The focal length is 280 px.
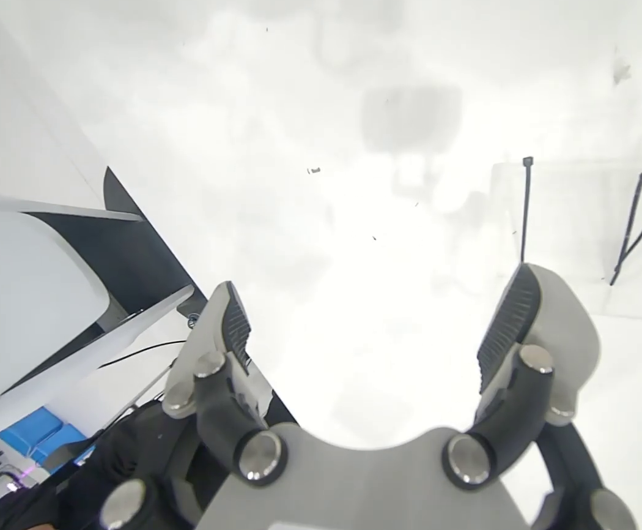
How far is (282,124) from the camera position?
0.229 m

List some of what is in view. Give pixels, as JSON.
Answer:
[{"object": "clear sheet", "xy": [576, 237]}, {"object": "lone tie", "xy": [526, 212]}]

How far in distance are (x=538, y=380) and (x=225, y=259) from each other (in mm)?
301

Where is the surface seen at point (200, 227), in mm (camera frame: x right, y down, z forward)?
(-121, -39, 311)

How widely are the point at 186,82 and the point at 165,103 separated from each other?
0.030 m

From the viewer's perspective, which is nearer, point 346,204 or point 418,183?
point 418,183

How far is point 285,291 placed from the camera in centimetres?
30.3

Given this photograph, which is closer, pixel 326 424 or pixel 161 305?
pixel 326 424

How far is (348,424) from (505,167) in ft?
1.136

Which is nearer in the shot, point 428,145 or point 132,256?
point 428,145

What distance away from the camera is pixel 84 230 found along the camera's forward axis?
0.569 meters

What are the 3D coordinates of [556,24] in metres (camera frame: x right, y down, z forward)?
(0.137, -0.140, 0.136)

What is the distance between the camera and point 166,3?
227mm

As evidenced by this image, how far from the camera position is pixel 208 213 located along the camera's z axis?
0.298m

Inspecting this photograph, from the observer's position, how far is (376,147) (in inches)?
8.06

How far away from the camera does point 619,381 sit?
0.632ft

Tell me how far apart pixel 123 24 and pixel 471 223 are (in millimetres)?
321

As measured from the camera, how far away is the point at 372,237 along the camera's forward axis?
236mm
